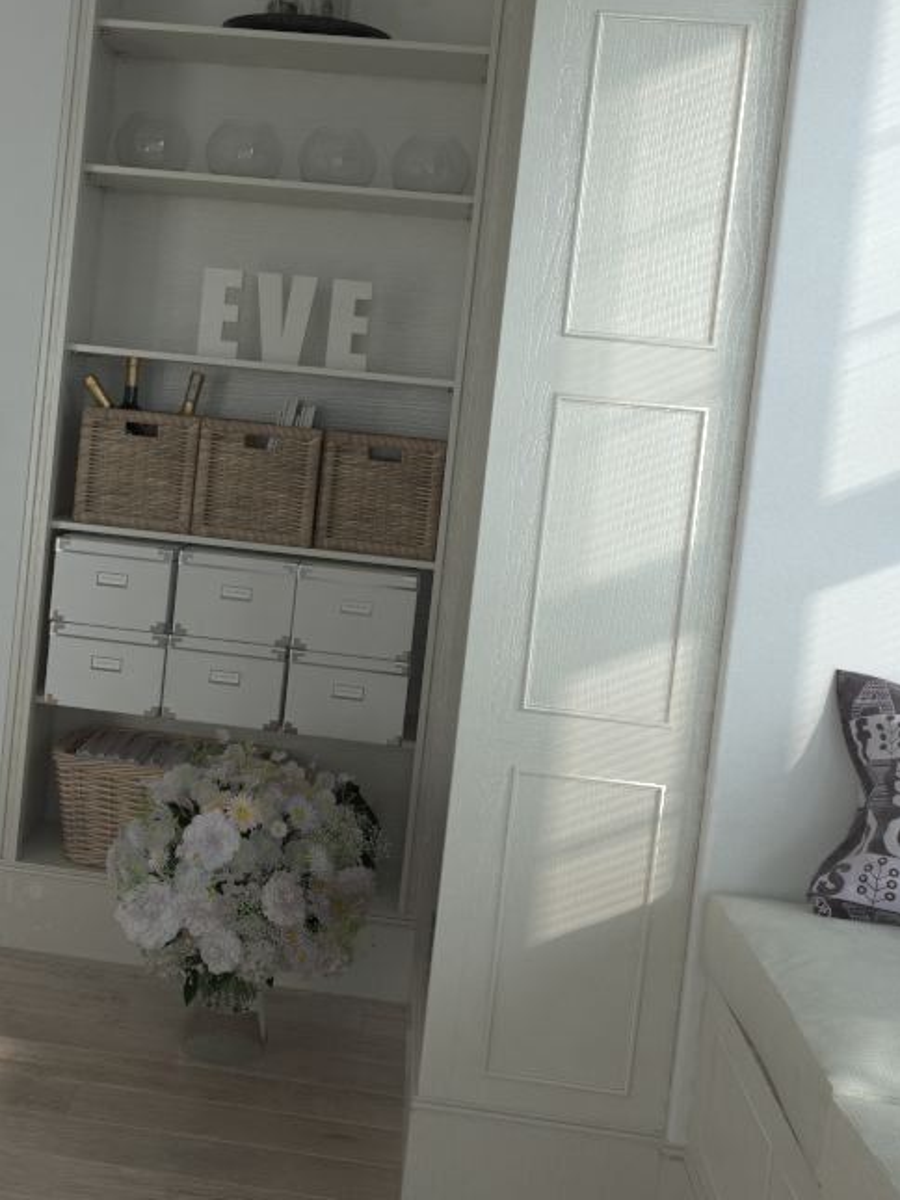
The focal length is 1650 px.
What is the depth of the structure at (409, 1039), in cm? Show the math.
Edge pixels: (409, 1004), (410, 1074)
True size ~ 13.7 cm
Apparent size = sqrt((410 - 409)**2 + (1074 - 1004)**2) = 70 px
Distance = focal length * true size / apparent size = 1650 * 13.7 / 70 = 322.9 cm
